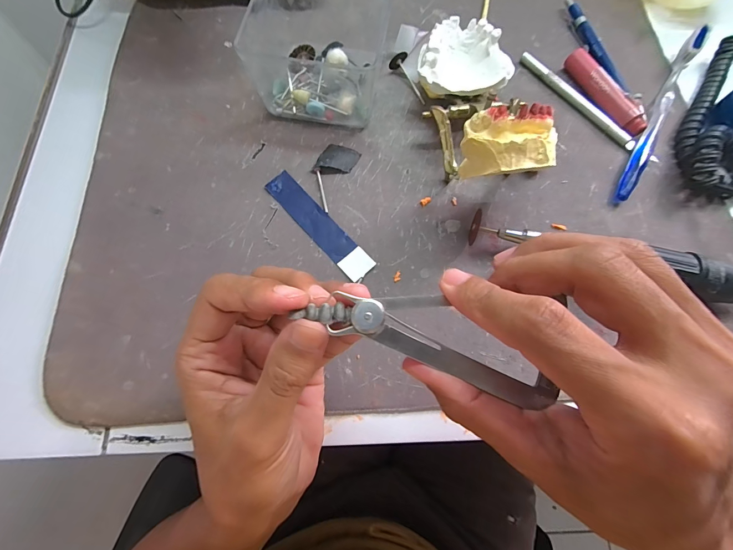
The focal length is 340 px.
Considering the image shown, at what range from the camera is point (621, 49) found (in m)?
0.310

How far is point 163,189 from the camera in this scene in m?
0.261

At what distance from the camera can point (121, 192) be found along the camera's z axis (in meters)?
0.259

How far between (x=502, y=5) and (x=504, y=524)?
57.5cm

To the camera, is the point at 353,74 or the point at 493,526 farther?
the point at 493,526

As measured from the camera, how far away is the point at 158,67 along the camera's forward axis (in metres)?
0.299

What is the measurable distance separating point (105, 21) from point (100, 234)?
22.3cm

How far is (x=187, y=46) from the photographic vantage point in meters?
0.305

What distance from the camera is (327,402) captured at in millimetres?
215

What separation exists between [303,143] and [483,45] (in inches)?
6.24

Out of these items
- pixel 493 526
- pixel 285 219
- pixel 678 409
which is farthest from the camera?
pixel 493 526

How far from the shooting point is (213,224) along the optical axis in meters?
0.252

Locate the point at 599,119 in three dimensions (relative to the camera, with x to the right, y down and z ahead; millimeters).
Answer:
(190, -127, 278)

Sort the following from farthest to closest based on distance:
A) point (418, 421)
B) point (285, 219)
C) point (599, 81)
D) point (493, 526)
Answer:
point (493, 526) → point (599, 81) → point (285, 219) → point (418, 421)

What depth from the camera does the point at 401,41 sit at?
291 mm

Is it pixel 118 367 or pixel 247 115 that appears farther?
pixel 247 115

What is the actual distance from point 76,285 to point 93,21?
0.261 metres

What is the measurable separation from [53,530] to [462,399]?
684mm

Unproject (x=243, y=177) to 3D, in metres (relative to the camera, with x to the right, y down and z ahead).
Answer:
(-0.095, -0.076, 0.265)

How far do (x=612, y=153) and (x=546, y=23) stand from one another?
0.487 feet

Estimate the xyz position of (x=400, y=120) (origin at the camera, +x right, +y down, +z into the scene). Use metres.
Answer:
(0.028, -0.128, 0.282)

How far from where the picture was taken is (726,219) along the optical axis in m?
0.256

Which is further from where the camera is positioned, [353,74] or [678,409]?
[353,74]
